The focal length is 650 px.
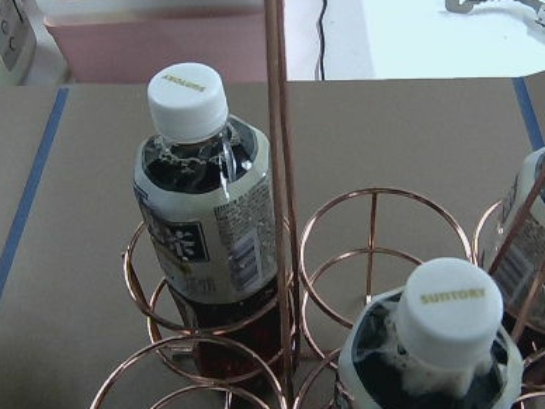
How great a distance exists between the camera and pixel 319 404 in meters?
0.395

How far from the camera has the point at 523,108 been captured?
21.27 inches

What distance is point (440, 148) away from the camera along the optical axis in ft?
1.704

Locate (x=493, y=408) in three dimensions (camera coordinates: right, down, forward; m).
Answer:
(0.073, 0.067, 0.214)

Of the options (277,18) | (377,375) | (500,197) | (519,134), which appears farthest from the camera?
(519,134)

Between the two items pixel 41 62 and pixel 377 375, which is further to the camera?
pixel 41 62

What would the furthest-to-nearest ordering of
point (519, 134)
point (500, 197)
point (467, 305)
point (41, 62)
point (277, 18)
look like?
point (41, 62), point (519, 134), point (500, 197), point (467, 305), point (277, 18)

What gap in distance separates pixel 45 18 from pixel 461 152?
1.364 feet

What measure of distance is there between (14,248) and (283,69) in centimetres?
37.1

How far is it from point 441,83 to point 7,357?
402 mm

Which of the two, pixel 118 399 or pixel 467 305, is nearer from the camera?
pixel 467 305

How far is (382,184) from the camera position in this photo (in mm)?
500

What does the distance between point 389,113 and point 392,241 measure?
13.1cm

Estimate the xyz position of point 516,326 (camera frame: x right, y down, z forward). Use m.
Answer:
(0.093, 0.046, 0.246)

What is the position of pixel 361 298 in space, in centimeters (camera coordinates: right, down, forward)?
(6.0, 6.3, 43.9)

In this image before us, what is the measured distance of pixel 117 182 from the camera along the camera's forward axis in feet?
1.698

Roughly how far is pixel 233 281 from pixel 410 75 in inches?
19.24

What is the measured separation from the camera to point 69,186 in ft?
1.698

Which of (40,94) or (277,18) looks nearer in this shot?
(277,18)

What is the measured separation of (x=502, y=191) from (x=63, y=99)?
0.378 meters

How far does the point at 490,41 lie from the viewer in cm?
75.5

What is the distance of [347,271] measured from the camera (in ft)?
1.486

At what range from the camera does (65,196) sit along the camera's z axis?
1.679 feet
